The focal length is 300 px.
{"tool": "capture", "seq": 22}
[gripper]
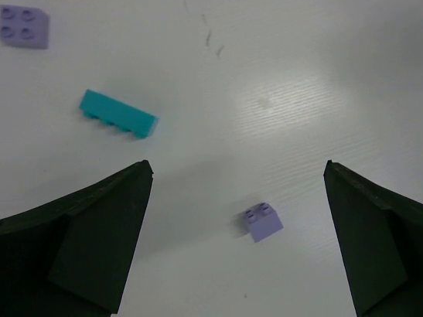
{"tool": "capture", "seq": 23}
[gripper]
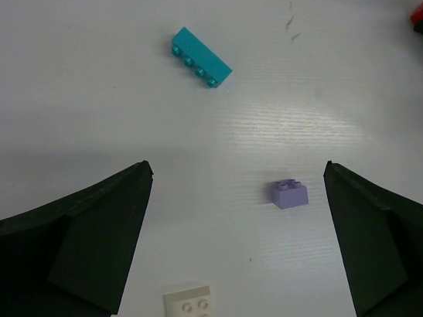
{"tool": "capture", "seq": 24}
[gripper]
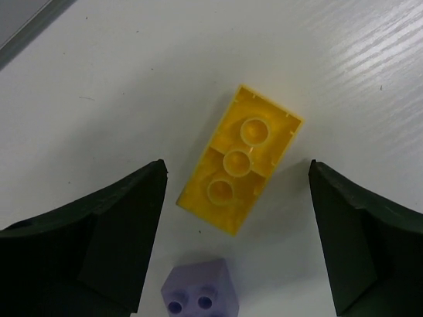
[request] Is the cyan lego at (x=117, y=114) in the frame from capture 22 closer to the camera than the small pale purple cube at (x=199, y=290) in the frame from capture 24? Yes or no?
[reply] No
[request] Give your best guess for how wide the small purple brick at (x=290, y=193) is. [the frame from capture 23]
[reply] 43 mm
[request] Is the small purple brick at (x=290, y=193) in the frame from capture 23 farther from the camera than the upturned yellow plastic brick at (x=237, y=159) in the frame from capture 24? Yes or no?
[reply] Yes
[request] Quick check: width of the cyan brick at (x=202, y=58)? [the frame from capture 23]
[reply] 28 mm
